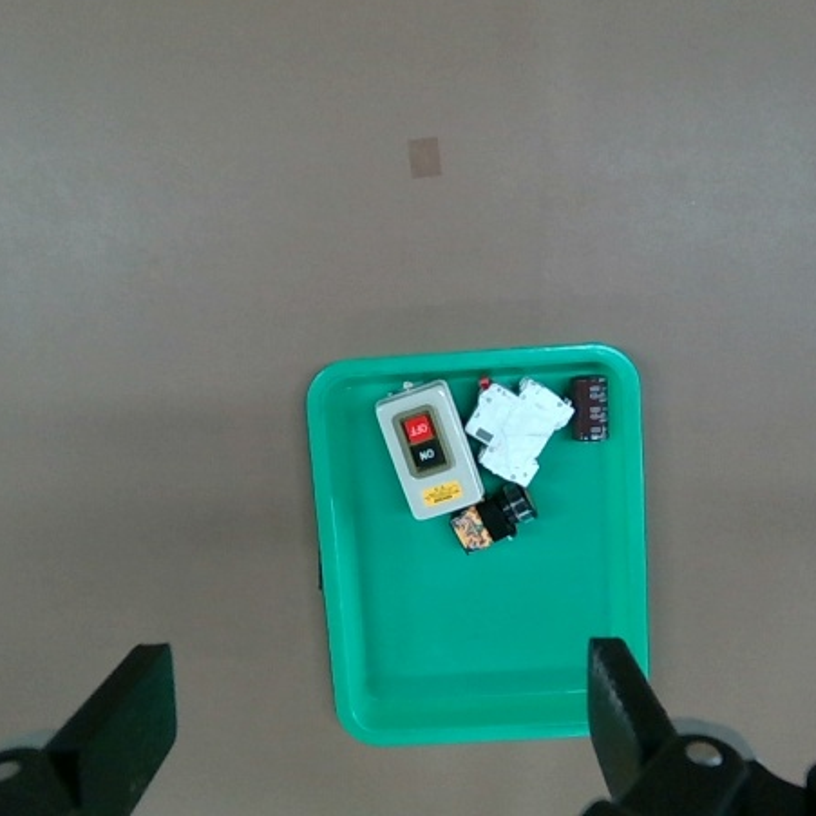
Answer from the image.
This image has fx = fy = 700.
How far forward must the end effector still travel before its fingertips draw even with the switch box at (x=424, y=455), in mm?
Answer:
371 mm.
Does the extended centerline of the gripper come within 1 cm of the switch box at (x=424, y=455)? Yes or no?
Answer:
No.
